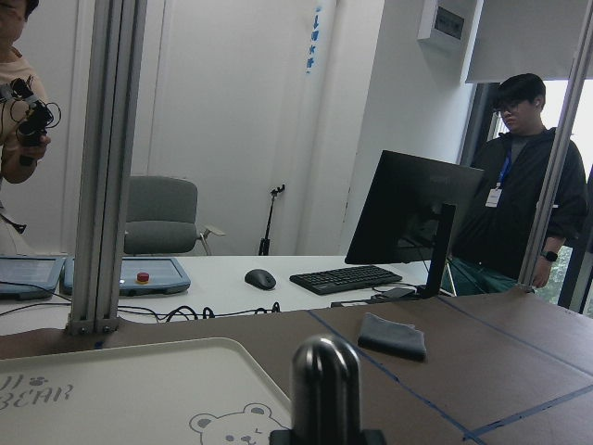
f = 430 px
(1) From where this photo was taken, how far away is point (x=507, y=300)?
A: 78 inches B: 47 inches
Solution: B
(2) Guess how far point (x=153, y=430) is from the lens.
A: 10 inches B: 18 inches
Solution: B
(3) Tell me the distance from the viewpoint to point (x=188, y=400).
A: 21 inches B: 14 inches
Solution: A
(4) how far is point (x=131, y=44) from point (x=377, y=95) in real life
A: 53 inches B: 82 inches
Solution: B
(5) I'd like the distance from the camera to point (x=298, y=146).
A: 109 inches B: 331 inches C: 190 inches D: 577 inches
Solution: A
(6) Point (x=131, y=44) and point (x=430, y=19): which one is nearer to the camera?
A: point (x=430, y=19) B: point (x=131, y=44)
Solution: B
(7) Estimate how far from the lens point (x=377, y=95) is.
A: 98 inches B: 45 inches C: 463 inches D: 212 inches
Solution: A
